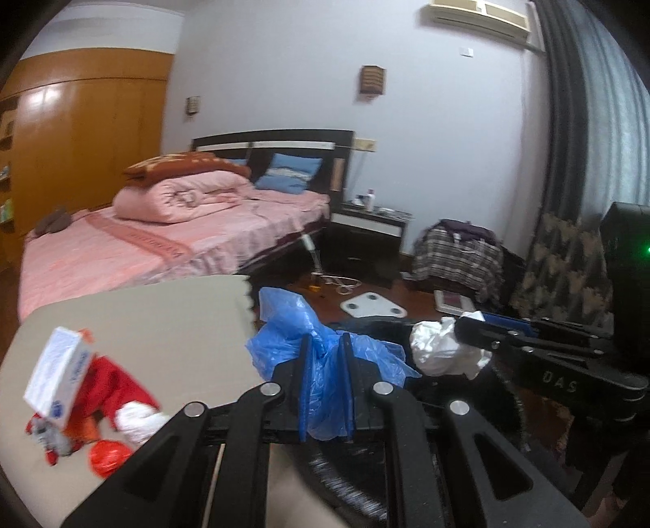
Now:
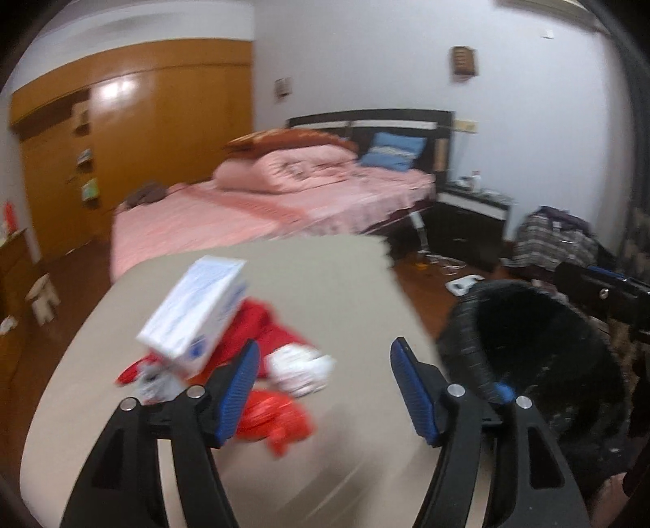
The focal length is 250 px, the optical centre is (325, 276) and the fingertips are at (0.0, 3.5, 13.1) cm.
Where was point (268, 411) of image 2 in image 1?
[115, 460]
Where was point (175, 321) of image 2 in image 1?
[41, 386]
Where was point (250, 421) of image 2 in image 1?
[104, 467]
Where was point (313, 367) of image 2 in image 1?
[144, 425]
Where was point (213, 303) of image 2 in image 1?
[62, 372]
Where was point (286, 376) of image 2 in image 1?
[127, 430]
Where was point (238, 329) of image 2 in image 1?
[94, 388]
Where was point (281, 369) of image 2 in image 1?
[124, 425]
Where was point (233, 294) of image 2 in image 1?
[79, 361]
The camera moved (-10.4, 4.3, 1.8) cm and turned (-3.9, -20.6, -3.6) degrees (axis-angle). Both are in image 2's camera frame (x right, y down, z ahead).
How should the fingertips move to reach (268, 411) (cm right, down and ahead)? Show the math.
Same point in image 1: (115, 460)
Lens distortion: too large to triangulate
Depth ≈ 16.8 cm
Right of the camera ≈ -4.4 cm
Down from the camera ≈ 10.4 cm
Offset = (right, down, depth) − fingertips = (-4.4, 10.4, 16.8) − (0.0, 3.5, 13.1) = (-4.4, 6.9, 3.7) cm
If I closed now, would that point be between the fingertips? no
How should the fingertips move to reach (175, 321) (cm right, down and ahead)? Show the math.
Same point in image 1: (41, 386)
Lens distortion: too large to triangulate
Depth ≈ 17.0 cm
Right of the camera ≈ -11.9 cm
Down from the camera ≈ 3.5 cm
Offset = (right, down, depth) − fingertips = (-11.9, 3.5, 17.0) − (0.0, 3.5, 13.1) = (-11.9, 0.0, 3.9) cm
If I closed now, would that point be between the fingertips? no
